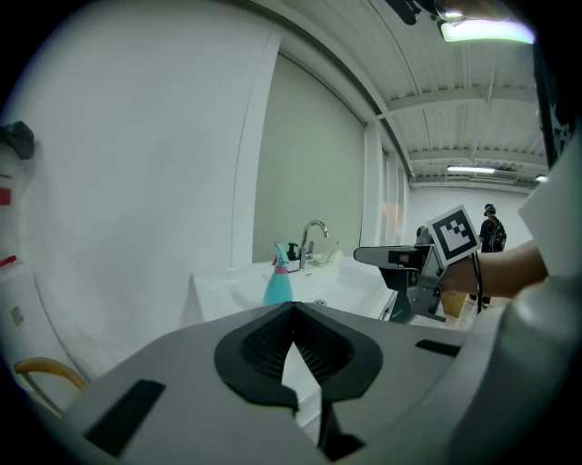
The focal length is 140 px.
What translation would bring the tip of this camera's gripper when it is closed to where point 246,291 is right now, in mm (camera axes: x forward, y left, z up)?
(356, 171, -163)

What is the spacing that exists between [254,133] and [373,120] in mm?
2118

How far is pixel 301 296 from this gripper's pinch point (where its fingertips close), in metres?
0.598

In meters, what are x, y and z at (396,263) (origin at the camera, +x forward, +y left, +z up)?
(0.170, -0.153, -0.047)

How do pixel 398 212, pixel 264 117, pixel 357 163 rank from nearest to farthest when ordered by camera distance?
pixel 264 117, pixel 357 163, pixel 398 212

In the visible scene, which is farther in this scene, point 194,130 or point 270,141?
point 270,141

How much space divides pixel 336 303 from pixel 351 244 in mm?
1077

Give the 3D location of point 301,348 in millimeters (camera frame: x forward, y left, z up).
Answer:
(90, -8, -94)

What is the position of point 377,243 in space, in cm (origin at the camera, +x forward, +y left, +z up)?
(173.6, -121.0, -16.6)

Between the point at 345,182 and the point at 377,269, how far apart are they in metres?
0.951

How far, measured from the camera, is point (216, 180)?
482 mm

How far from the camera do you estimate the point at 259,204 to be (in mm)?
773

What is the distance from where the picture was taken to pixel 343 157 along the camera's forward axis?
1292 millimetres

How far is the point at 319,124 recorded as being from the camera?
102.2cm

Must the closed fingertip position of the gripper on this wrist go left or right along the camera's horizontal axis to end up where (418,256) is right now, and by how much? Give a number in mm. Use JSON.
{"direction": "right", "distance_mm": 171}

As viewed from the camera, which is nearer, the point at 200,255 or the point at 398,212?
the point at 200,255

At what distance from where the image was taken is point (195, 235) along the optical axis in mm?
454

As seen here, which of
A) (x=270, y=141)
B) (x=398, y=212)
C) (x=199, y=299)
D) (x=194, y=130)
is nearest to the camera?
(x=199, y=299)

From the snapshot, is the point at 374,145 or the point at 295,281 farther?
the point at 374,145

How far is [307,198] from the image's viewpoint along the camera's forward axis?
39.87 inches

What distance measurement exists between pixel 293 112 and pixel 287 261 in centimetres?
109.5

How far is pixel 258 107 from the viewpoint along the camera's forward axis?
53.4cm

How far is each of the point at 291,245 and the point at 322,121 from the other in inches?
46.53

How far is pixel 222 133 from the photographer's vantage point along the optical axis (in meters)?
0.462

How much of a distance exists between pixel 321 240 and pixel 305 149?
751 mm

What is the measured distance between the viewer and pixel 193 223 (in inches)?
17.56

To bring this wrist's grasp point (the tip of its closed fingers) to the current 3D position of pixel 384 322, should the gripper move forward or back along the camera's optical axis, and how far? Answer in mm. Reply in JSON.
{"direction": "back", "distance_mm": 43}
